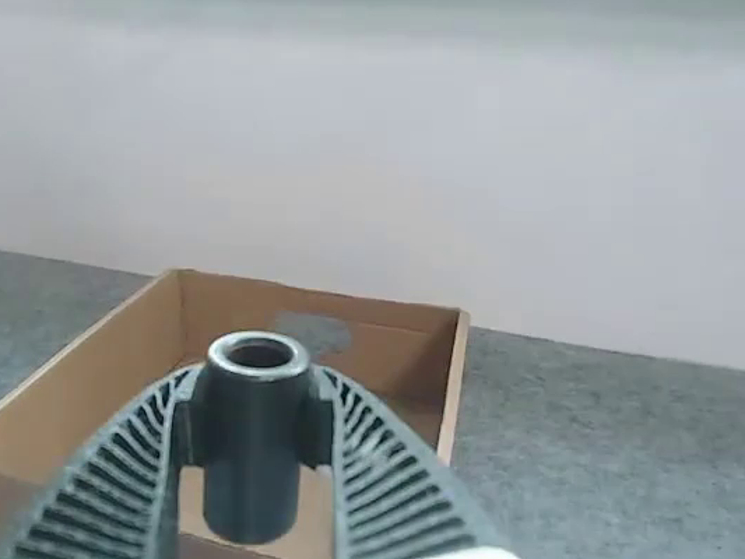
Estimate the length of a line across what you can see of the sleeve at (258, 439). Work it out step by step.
Real size ≈ 4.1 cm
Endpoints: (256, 544), (262, 332)
Size in the image = √((262 - 256)² + (544 - 332)²) = 212 px
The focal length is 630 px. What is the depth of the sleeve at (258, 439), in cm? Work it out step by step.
Depth = focal length × real size / size in the image = 630 × 4.1 / 212 = 12.2 cm
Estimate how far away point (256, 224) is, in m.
0.503
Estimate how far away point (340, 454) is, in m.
0.100
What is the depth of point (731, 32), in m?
0.357
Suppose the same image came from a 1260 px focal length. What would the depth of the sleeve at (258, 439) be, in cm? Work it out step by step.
Depth = focal length × real size / size in the image = 1260 × 4.1 / 212 = 24.4 cm
